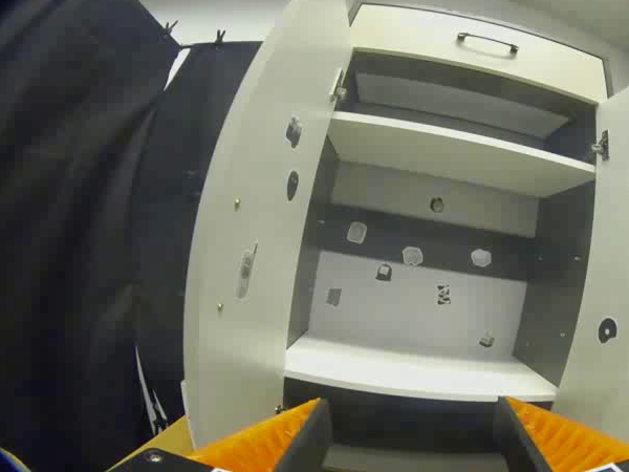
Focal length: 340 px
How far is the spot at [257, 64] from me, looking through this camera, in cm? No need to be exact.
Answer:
26
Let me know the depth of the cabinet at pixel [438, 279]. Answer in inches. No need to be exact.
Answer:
28
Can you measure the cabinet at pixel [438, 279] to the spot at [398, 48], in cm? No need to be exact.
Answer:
56
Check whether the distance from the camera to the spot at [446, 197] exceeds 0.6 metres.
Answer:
yes
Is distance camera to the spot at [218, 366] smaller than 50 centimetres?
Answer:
yes
